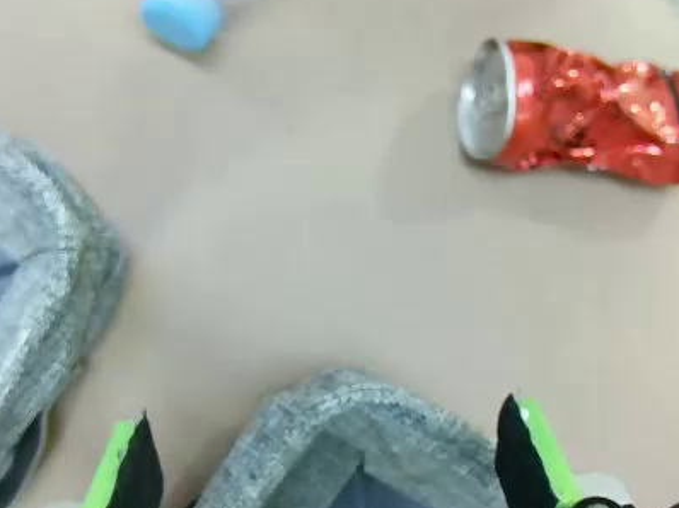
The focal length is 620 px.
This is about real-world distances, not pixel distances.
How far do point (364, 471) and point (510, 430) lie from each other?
123 millimetres

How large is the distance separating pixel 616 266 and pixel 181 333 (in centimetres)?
20.2

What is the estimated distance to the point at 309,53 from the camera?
0.880 ft

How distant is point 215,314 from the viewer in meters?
0.245

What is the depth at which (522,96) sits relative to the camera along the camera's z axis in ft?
0.757

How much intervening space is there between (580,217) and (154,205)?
193 mm

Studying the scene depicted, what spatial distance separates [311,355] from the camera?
251 mm

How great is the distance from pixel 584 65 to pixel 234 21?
152mm

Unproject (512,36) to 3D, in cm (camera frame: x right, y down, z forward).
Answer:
(8.6, -10.7, 28.9)

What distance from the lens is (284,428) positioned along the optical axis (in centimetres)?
18.7

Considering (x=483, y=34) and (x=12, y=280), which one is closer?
(x=12, y=280)

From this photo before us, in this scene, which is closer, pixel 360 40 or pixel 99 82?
pixel 99 82

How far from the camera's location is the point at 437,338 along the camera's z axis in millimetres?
261

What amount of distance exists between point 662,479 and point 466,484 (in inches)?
5.38

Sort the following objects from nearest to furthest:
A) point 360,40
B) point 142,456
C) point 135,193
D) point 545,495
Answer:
point 545,495 → point 142,456 → point 135,193 → point 360,40

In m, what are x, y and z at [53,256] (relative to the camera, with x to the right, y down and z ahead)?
(-0.080, 0.001, 0.164)

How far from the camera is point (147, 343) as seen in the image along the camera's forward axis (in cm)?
23.8

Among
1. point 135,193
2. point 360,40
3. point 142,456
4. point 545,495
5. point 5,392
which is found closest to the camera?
point 545,495

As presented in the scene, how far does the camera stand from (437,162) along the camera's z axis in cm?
27.2

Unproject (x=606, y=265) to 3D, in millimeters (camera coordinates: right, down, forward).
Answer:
(128, 5, 282)

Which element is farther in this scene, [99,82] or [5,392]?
[99,82]

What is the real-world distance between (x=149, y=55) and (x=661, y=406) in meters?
0.293

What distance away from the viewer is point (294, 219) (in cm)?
25.7
